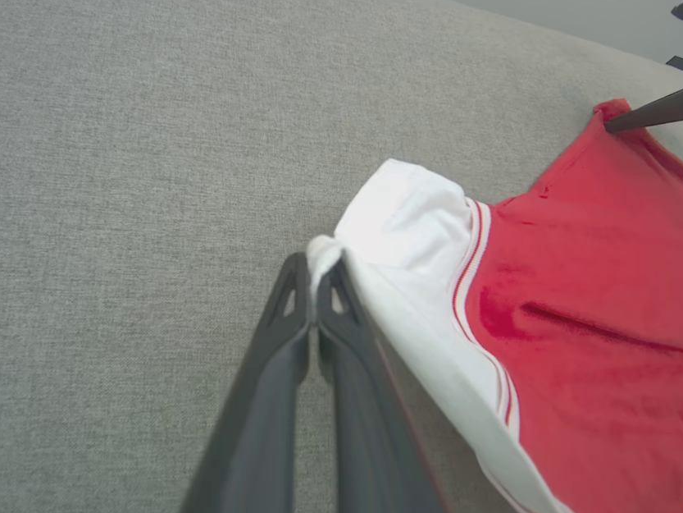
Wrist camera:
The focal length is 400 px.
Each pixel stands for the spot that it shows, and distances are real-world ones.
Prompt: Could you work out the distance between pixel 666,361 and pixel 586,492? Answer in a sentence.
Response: The actual distance between pixel 666,361 and pixel 586,492 is close to 0.109 m.

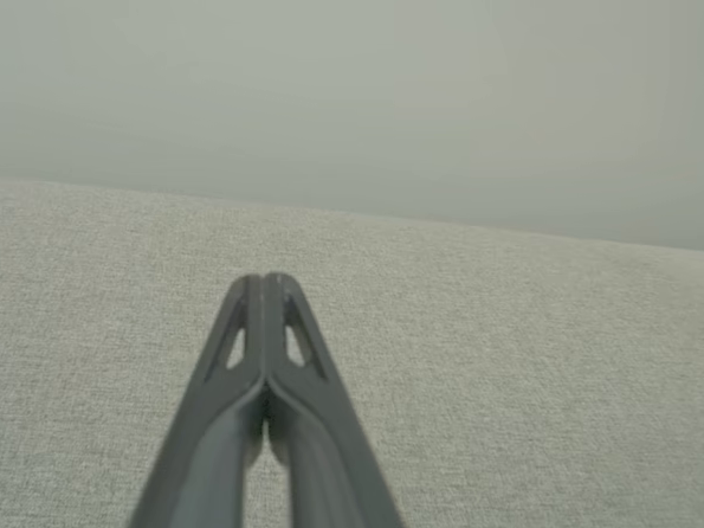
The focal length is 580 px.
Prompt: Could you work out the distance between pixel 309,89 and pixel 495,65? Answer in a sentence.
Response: The actual distance between pixel 309,89 and pixel 495,65 is close to 0.206 m.

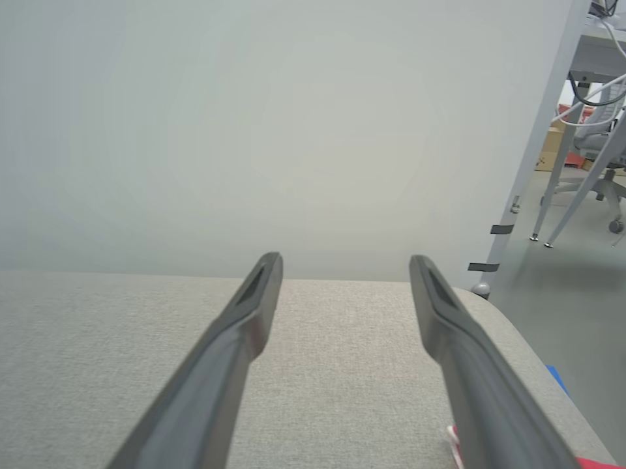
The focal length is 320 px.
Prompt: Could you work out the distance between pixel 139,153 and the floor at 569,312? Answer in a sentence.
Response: The actual distance between pixel 139,153 and the floor at 569,312 is close to 1.340 m.

